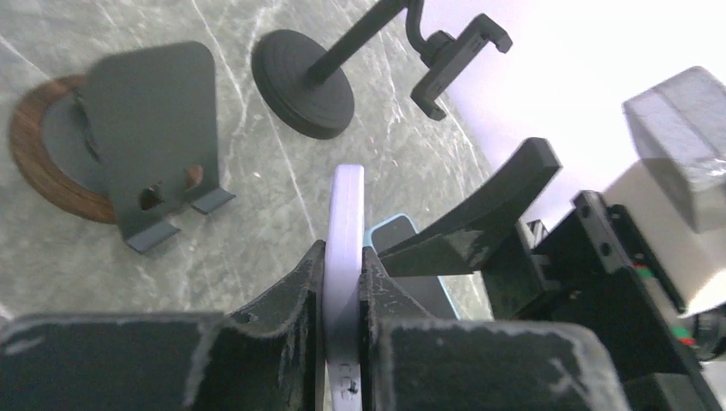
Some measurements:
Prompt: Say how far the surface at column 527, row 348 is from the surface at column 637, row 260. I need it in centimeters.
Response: 14.8 cm

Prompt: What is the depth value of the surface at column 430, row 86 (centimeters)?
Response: 26.4 cm

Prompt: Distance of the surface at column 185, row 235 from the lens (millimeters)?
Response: 228 mm

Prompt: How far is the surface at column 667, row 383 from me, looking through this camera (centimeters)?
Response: 11.2 cm

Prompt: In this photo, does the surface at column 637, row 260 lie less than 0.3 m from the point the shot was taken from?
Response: Yes

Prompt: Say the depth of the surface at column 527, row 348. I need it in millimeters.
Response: 33 mm

